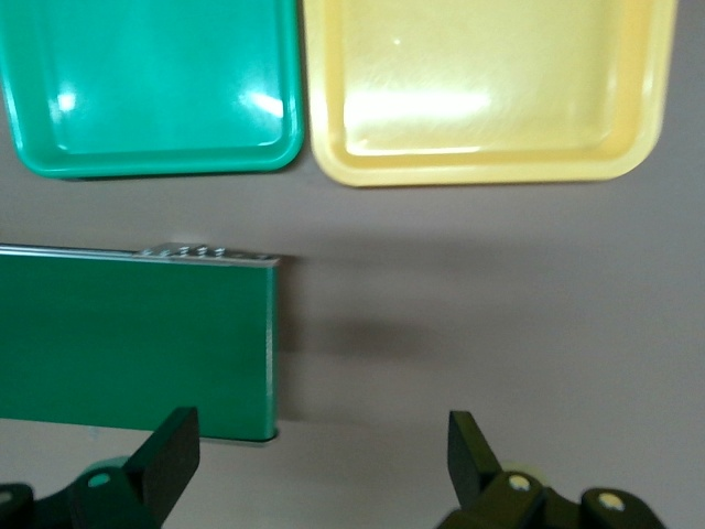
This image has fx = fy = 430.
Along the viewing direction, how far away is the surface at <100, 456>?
Depth: 45.6 cm.
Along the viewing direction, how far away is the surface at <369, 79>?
Depth: 35.0 cm.
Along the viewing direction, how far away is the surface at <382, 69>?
Depth: 34.7 cm.
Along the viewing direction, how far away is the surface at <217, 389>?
Depth: 34.8 cm.
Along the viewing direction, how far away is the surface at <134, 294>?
Depth: 33.5 cm.
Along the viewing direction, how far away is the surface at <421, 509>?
Depth: 43.7 cm.
